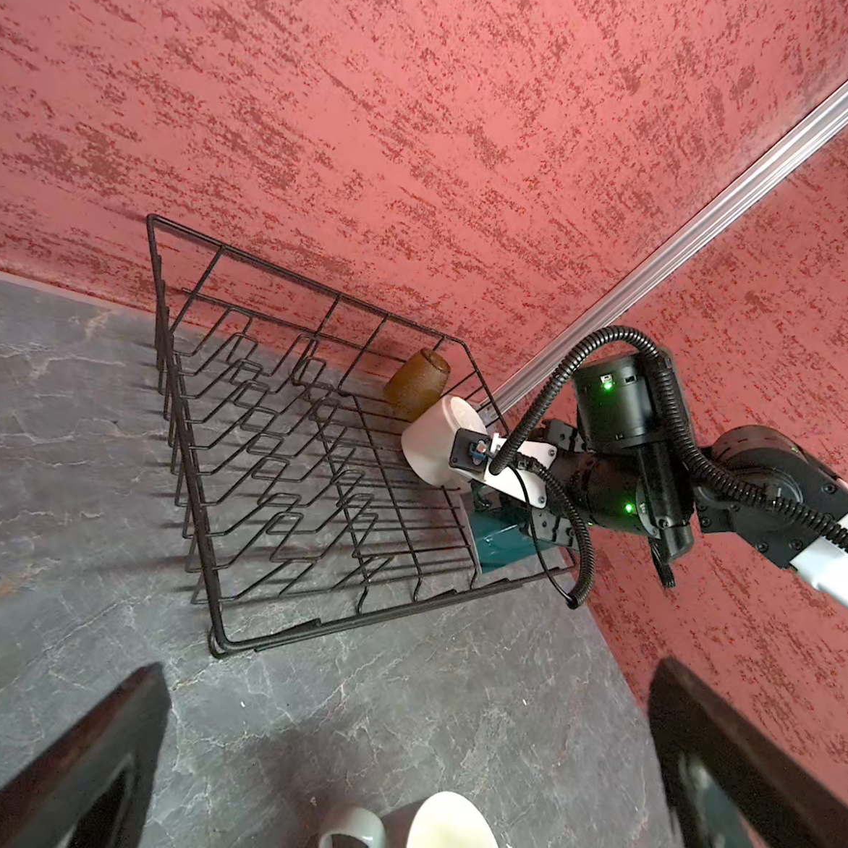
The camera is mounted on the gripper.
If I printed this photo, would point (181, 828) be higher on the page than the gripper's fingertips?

no

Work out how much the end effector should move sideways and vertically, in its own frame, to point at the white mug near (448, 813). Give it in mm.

28 millimeters to the right, 258 millimeters down

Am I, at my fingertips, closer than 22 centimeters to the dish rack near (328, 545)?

no

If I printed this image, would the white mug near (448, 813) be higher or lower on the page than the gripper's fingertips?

lower

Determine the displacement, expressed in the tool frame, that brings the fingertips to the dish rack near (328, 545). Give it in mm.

71 millimeters to the left, 230 millimeters down, 305 millimeters forward

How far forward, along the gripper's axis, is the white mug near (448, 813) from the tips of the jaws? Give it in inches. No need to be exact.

4 inches

